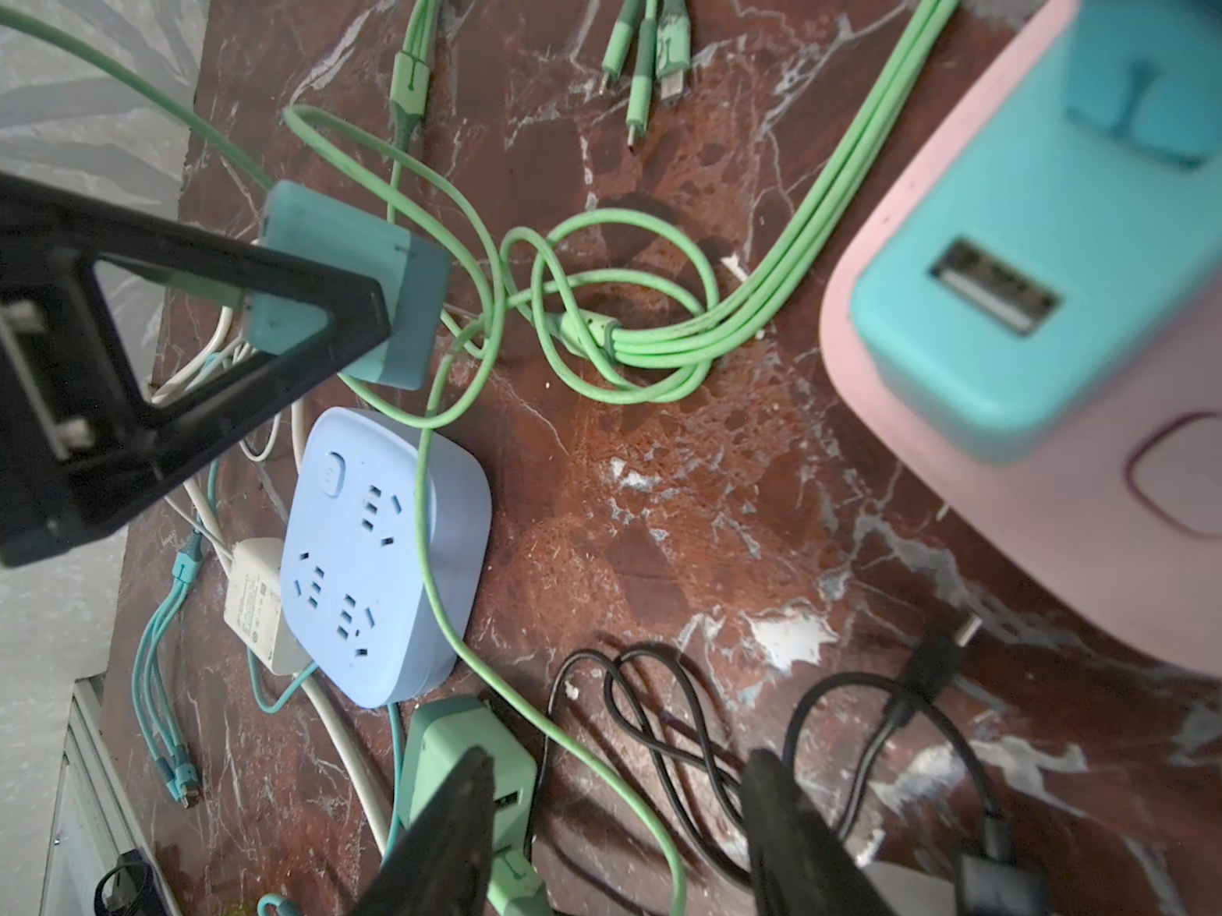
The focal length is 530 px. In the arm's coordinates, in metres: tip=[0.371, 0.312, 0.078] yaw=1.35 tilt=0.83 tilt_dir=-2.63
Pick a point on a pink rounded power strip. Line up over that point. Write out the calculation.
Pink rounded power strip: pixel (1188, 511)
Going straight down, the gripper lands at: (743, 686)
Gap right in the image ~ 0.084 m
Gap up in the image ~ 0.042 m
Image right, in the arm's axes = (cos(yaw), sin(yaw)) = (cos(1.35), sin(1.35)) = (0.219, 0.976)
Image up, in the arm's axes = (-sin(yaw), cos(yaw)) = (-0.976, 0.219)
Move = gap right * image right + gap up * image up = 0.084 * (0.219, 0.976) + 0.042 * (-0.976, 0.219) = (-0.023, 0.091) m
Target = tip + move = (0.371, 0.312) + (-0.023, 0.091) = (0.348, 0.403) m
Length of the move = sqrt((-0.023)**2 + 0.091**2) = 0.094 m
Lined up already (within 0.02 m)? 0.094 >= 0.02, so no
